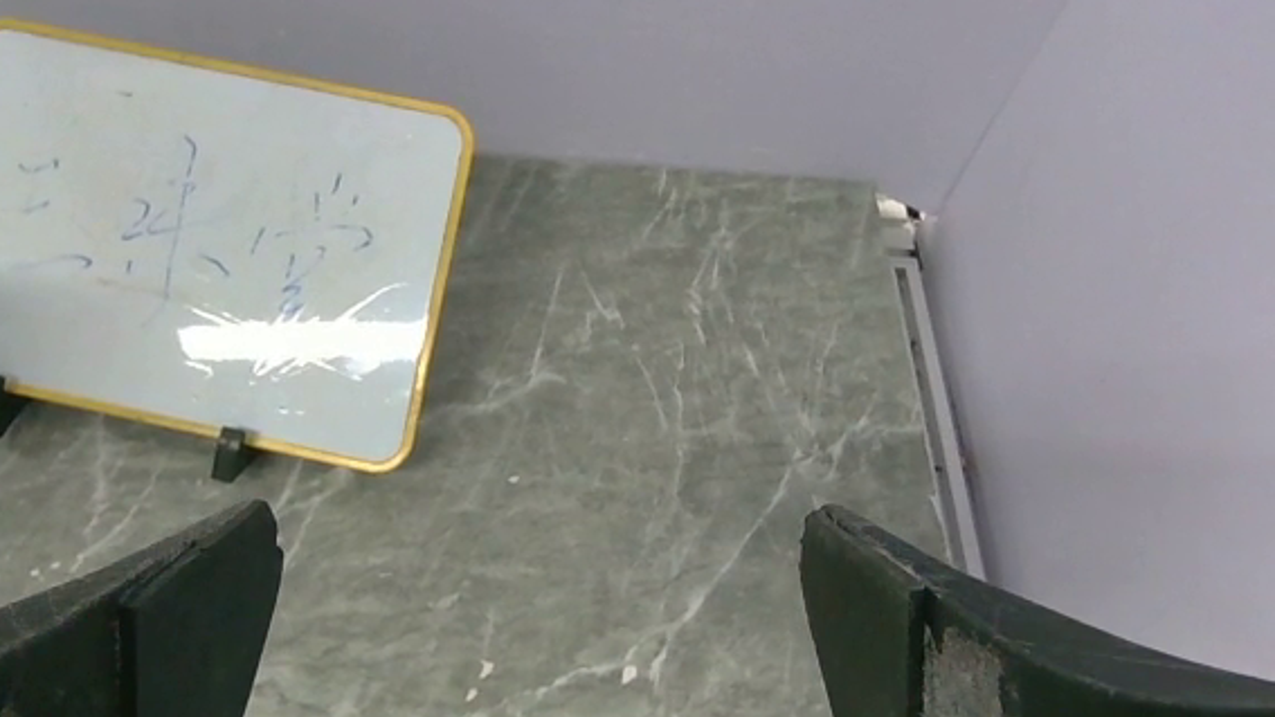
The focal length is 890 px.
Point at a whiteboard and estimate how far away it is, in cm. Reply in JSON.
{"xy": [199, 246], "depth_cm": 50.7}
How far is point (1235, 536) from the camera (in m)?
0.39
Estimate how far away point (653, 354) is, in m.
0.59
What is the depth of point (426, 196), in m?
0.50
